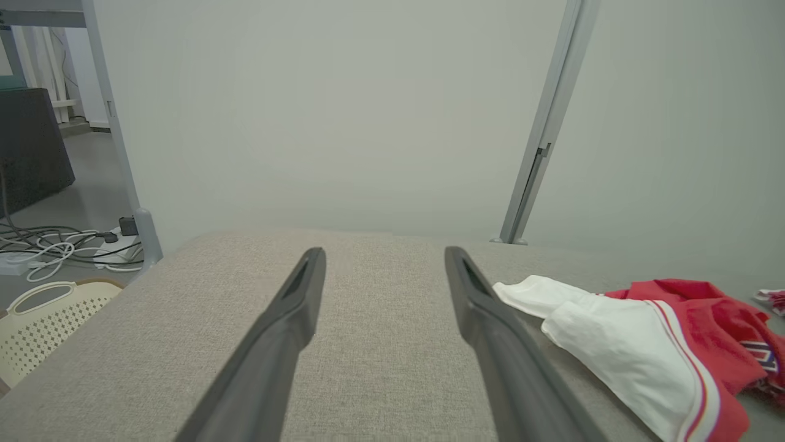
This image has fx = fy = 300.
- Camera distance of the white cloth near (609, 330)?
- I'd estimate 0.249 meters.
